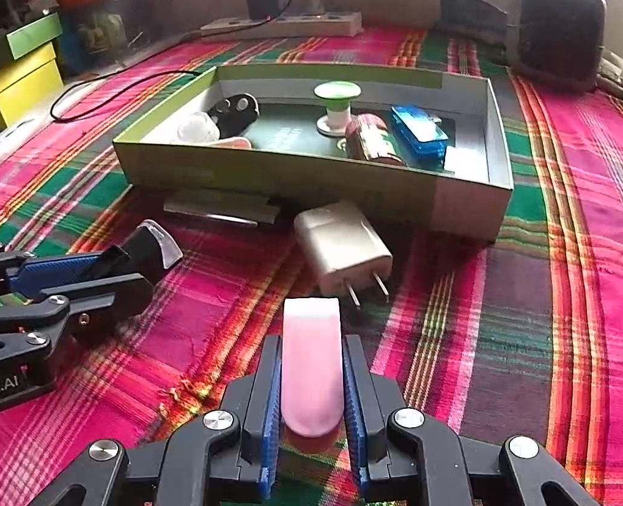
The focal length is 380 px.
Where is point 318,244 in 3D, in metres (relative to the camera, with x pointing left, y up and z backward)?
(-0.003, 0.004, -0.164)

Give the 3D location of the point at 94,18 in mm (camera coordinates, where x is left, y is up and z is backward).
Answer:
(395, 430, -502)

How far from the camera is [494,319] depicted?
0.150m

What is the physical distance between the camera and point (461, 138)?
0.249 metres

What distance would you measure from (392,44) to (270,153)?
1.181 ft

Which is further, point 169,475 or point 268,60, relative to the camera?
point 268,60

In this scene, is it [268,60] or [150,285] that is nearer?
[150,285]

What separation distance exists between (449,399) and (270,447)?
0.082 m

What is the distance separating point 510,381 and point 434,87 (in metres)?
0.229

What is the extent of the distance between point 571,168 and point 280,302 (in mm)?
230

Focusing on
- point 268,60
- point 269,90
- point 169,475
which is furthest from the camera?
point 268,60

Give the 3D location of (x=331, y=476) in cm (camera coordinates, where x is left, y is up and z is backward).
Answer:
(-0.7, -7.7, -11.3)

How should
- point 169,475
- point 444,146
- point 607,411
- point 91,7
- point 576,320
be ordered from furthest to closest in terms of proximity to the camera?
point 91,7 > point 444,146 > point 576,320 > point 607,411 > point 169,475

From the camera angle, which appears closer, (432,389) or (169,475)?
(169,475)

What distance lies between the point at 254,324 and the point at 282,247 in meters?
0.047

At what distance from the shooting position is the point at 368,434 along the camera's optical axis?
0.243 feet

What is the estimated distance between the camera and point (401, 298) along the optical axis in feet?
0.536

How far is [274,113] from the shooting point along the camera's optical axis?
29.6 cm

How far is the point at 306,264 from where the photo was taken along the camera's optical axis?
0.597ft

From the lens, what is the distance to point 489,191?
0.529 feet

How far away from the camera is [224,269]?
0.603ft

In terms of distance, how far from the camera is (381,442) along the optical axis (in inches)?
2.91

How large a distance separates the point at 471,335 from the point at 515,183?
0.123m
